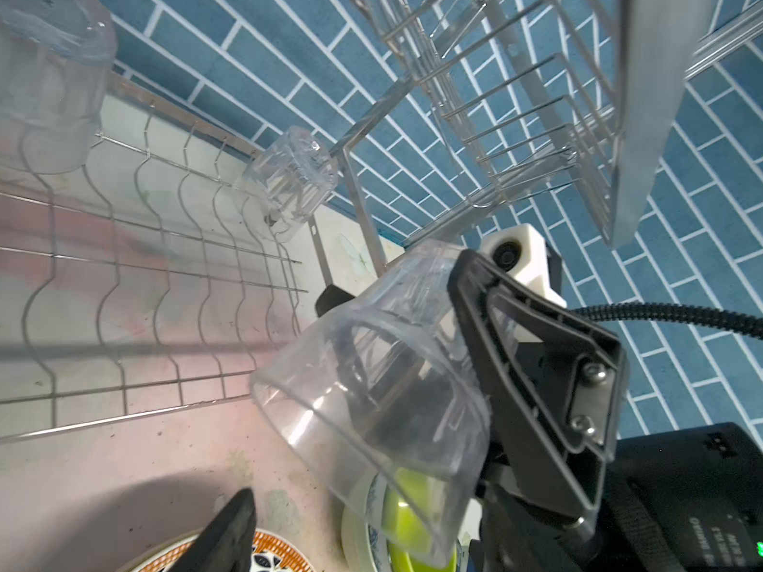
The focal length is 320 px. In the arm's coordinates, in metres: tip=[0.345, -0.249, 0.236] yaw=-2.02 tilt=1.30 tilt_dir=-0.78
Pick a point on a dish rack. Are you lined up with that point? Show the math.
Dish rack: pixel (108, 301)
Going straight down, the gripper lands at: (94, 557)
Error right in the image ≈ -0.063 m (measured in the arm's xy plane; from this camera angle, the point appears right of the landing spot)
Error up in the image ≈ 0.157 m
Image right, in the arm's axes = (cos(yaw), sin(yaw)) = (cos(-2.02), sin(-2.02)) = (-0.434, -0.901)
Image up, in the arm's axes = (-sin(yaw), cos(yaw)) = (0.901, -0.434)
Move = error right · image right + error up · image up = -0.063 · (-0.434, -0.901) + 0.157 · (0.901, -0.434) = (0.169, -0.011) m
New position = tip + move = (0.345, -0.249) + (0.169, -0.011) = (0.514, -0.260) m
Length of the move = √(0.169² + (-0.011)²) = 0.169 m
Lined up (within 0.02 m)? 0.169 ≥ 0.02, so no
